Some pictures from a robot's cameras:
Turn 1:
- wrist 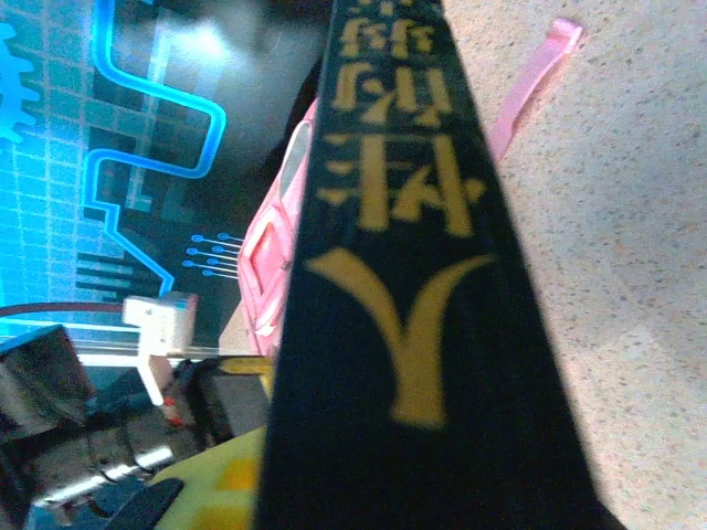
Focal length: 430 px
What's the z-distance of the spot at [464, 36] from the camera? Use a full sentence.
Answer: The camera's distance to the spot at [464, 36] comes out to 14.9 inches.
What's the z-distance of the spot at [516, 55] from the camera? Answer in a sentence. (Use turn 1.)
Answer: The spot at [516, 55] lies at roughly 12.7 inches from the camera.
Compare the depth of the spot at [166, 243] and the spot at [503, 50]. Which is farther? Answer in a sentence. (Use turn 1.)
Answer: In terms of distance to the camera, between the spot at [166, 243] and the spot at [503, 50] the larger belongs to the spot at [166, 243].
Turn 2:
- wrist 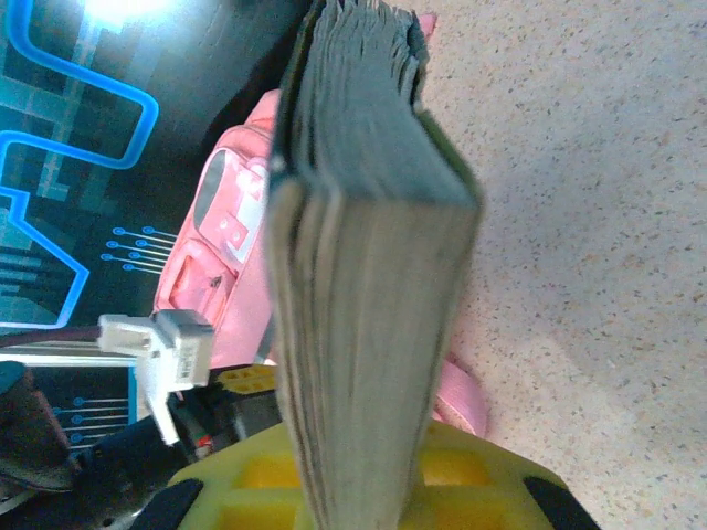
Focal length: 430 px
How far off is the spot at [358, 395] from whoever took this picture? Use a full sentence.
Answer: The camera's distance to the spot at [358, 395] comes out to 1.9 inches.
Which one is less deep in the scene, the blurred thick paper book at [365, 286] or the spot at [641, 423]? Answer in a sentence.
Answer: Of the blurred thick paper book at [365, 286] and the spot at [641, 423], the camera is closer to the blurred thick paper book at [365, 286].
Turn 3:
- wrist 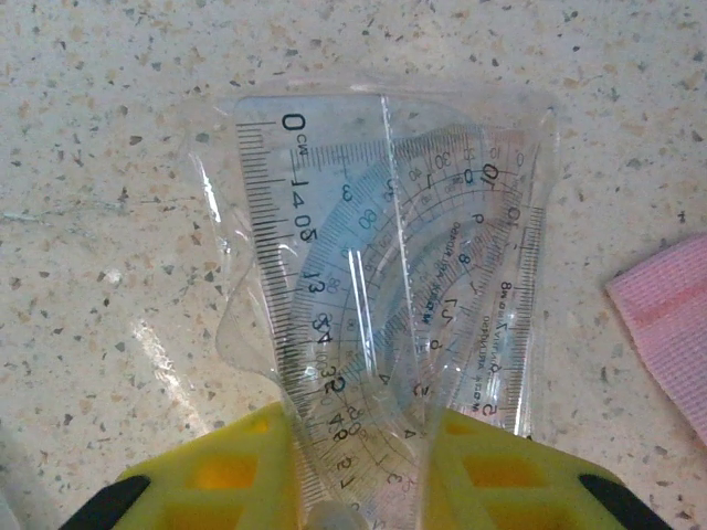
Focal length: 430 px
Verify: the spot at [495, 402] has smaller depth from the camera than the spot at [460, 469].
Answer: no
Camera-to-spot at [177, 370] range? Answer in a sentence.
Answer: The spot at [177, 370] has a depth from the camera of 4.6 inches.
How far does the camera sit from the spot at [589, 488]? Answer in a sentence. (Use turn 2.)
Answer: From the lens, the spot at [589, 488] is about 9.3 inches away.
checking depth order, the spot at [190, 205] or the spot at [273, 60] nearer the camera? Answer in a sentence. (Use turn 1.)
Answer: Looking at the spot at [190, 205] and the spot at [273, 60], what sits nearer the lens is the spot at [273, 60].
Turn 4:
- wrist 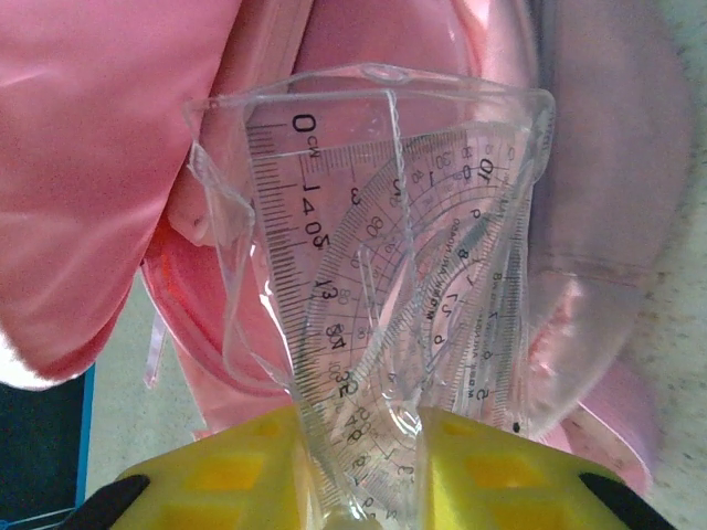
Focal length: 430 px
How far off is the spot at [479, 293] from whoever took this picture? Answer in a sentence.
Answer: The spot at [479, 293] lies at roughly 4.4 inches from the camera.
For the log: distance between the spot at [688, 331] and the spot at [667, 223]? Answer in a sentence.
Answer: The real-world distance between the spot at [688, 331] and the spot at [667, 223] is approximately 1.8 inches.
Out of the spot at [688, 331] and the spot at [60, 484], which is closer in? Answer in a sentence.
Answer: Of the spot at [60, 484] and the spot at [688, 331], the one nearer the lens is the spot at [688, 331].
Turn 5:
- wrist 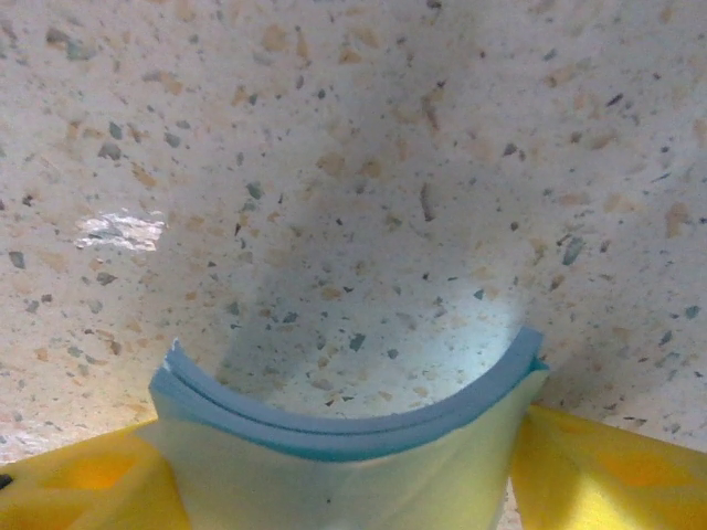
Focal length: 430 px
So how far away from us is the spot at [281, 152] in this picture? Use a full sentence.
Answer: The camera's distance to the spot at [281, 152] comes out to 2.6 inches.
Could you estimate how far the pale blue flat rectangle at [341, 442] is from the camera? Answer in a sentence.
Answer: The pale blue flat rectangle at [341, 442] appears at a camera distance of 2.9 inches.
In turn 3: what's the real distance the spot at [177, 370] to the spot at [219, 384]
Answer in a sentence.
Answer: Taking depth into account, the spot at [177, 370] and the spot at [219, 384] are 0.5 inches apart.
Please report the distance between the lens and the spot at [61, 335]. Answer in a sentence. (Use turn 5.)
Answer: Judging by eye, the spot at [61, 335] is 3.3 inches from the camera.
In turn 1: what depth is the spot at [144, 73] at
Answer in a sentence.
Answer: The spot at [144, 73] lies at roughly 19.2 inches from the camera.
